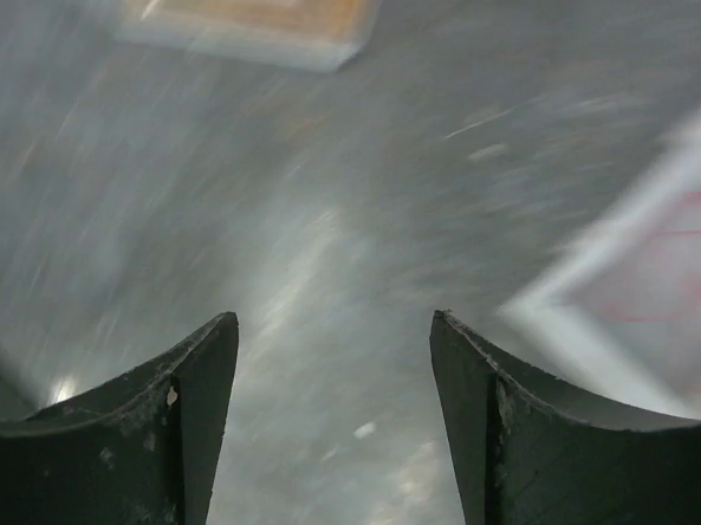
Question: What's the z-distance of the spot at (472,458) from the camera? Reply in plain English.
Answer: Along the camera's viewing axis, the spot at (472,458) is 107 mm out.

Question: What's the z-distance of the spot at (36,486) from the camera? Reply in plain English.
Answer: Along the camera's viewing axis, the spot at (36,486) is 52 mm out.

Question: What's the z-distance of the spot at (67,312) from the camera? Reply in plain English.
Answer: Along the camera's viewing axis, the spot at (67,312) is 375 mm out.

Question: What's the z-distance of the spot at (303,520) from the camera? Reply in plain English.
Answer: Along the camera's viewing axis, the spot at (303,520) is 324 mm out.

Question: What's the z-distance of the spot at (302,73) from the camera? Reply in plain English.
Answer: Along the camera's viewing axis, the spot at (302,73) is 338 mm out.

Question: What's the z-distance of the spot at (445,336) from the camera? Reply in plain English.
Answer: Along the camera's viewing axis, the spot at (445,336) is 134 mm out.

